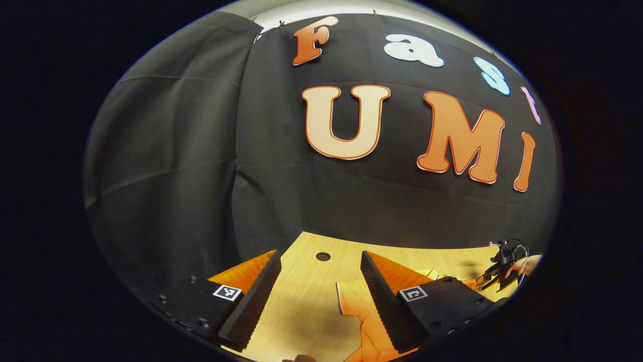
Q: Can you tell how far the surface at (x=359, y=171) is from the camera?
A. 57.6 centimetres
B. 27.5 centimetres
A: A
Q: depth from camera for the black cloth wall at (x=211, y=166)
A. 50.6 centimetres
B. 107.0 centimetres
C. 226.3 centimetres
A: A
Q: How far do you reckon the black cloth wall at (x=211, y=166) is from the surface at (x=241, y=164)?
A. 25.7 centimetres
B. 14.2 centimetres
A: B
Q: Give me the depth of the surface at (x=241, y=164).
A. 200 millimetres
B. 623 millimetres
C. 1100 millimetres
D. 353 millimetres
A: B
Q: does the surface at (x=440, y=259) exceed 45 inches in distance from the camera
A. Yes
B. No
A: B
